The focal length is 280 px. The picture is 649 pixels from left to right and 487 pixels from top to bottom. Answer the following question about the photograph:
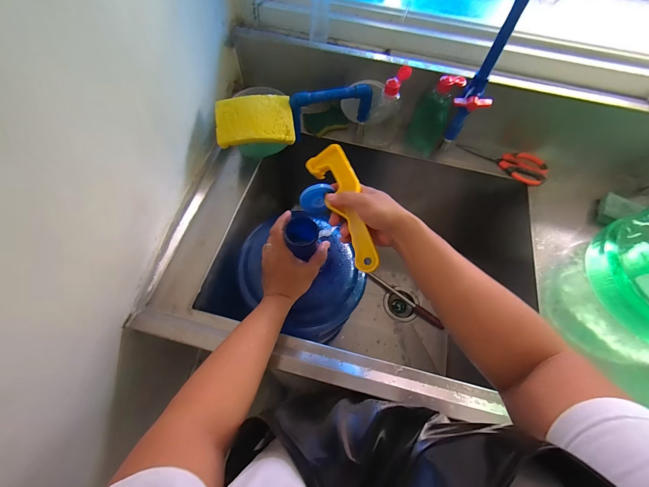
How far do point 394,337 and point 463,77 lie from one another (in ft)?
2.23

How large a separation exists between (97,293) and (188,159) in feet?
0.97

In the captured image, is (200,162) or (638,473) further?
(200,162)

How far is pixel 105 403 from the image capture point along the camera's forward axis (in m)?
0.43

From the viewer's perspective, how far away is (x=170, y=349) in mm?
549

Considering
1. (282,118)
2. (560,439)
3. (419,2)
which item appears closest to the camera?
(560,439)

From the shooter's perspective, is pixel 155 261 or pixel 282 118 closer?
pixel 155 261

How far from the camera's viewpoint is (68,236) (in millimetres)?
334

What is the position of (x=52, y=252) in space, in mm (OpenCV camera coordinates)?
(-303, 10, 314)

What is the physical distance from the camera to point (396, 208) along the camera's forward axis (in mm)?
374

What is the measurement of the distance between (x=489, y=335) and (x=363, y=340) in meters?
0.59

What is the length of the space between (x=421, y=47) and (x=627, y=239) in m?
0.54

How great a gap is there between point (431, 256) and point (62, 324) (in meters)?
0.46

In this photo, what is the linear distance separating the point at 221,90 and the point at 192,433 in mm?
666

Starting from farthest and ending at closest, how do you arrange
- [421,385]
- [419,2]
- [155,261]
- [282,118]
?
[419,2] → [282,118] → [155,261] → [421,385]

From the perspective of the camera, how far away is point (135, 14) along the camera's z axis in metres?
0.40

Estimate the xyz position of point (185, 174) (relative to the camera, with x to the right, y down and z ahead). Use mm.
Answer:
(-274, -136, 557)

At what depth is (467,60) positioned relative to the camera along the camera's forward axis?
60.7 cm

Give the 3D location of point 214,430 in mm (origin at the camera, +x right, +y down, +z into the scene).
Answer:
(-105, 179, 270)

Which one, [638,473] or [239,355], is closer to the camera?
[638,473]

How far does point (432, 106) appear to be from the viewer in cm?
60.1

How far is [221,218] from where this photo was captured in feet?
1.86

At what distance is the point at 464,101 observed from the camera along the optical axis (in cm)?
53.6
